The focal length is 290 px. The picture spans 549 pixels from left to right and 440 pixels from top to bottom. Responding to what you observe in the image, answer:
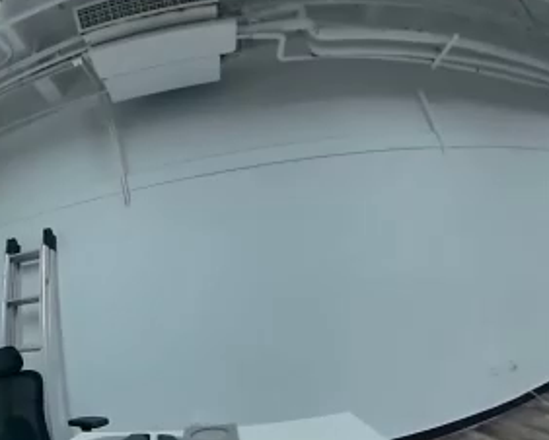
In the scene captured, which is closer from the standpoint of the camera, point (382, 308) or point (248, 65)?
point (382, 308)

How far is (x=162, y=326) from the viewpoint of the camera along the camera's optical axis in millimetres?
1763

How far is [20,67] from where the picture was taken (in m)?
1.639

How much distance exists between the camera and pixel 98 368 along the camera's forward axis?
1584 mm

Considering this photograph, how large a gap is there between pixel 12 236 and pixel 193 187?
159.1 centimetres

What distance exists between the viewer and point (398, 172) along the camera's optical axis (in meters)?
2.466

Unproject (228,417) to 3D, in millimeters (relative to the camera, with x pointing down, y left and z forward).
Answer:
(1262, 215, 1637)

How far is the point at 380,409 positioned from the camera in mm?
1818

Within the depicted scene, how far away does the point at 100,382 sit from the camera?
5.099 ft

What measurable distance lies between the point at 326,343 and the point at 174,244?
48.39 inches

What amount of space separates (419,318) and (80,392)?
247.2 cm

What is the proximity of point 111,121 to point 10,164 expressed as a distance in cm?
107.0

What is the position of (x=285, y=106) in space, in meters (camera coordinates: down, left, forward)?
(-0.934, -0.118, 2.545)

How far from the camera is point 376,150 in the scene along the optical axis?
2.508 metres

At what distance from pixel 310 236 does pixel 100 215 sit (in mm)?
1554

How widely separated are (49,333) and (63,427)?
717 millimetres

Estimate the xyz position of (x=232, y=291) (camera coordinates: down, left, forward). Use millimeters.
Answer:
(464, 261, 1919)

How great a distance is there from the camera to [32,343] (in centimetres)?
141.0

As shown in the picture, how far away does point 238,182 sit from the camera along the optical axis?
222.0 cm

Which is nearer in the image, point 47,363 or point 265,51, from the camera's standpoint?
point 47,363

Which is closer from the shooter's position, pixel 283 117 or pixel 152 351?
pixel 152 351
